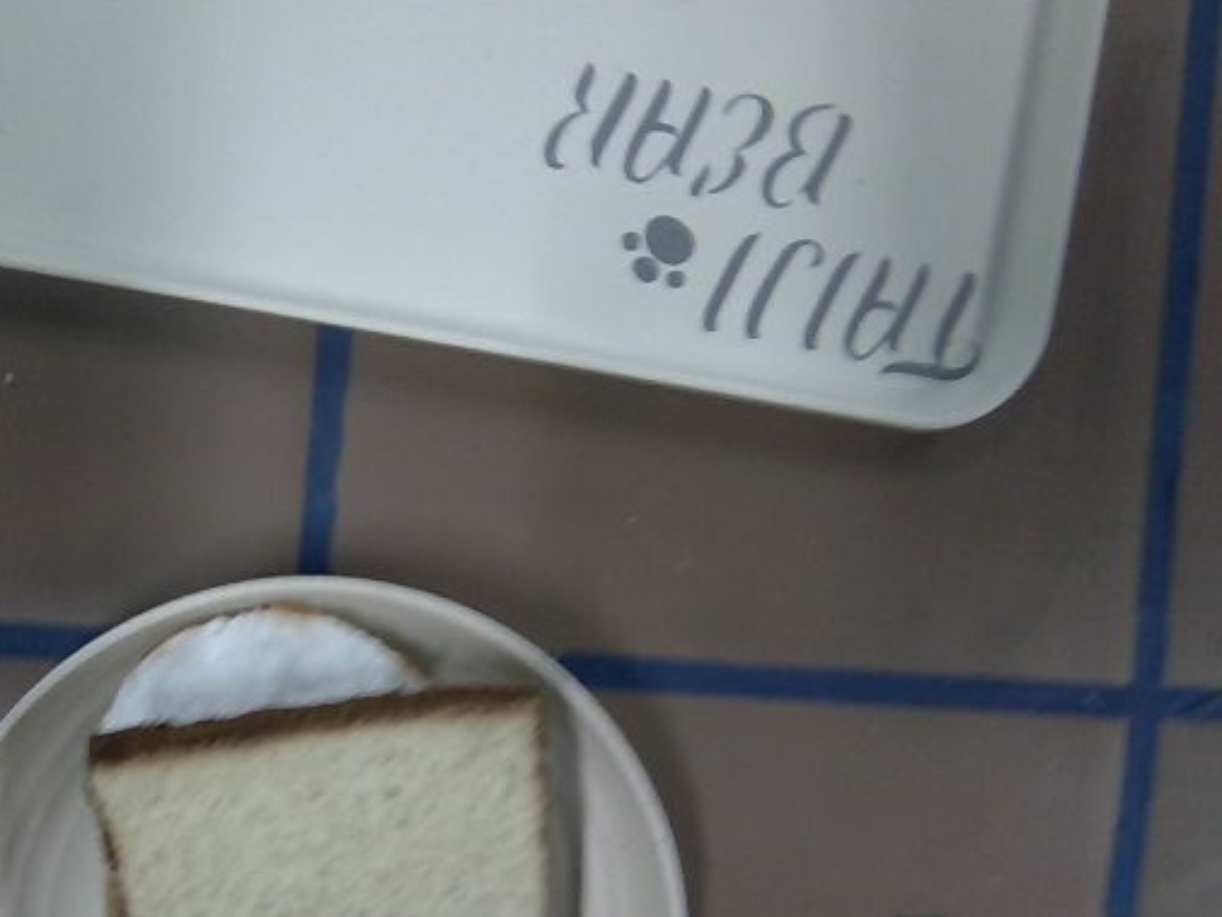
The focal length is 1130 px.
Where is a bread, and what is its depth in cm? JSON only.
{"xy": [347, 852], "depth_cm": 27.7}
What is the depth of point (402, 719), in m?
0.273
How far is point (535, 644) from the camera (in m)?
0.318
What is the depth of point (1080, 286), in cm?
32.4
